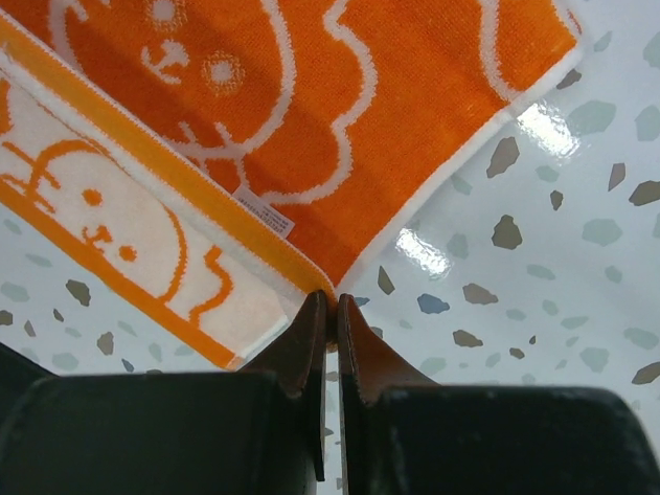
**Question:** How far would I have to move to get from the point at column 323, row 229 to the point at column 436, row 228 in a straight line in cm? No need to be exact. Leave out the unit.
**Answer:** 6

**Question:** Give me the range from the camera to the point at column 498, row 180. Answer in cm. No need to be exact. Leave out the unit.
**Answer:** 20

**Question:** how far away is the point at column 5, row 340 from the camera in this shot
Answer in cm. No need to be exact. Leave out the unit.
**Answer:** 29

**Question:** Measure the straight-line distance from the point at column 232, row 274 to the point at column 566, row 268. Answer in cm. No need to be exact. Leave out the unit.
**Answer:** 19

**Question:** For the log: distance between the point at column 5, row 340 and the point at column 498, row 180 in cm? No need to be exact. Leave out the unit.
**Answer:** 34

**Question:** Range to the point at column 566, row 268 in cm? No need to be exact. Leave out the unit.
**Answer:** 22

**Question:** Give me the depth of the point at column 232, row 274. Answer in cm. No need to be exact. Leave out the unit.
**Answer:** 24

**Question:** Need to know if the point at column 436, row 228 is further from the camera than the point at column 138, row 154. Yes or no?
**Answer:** Yes

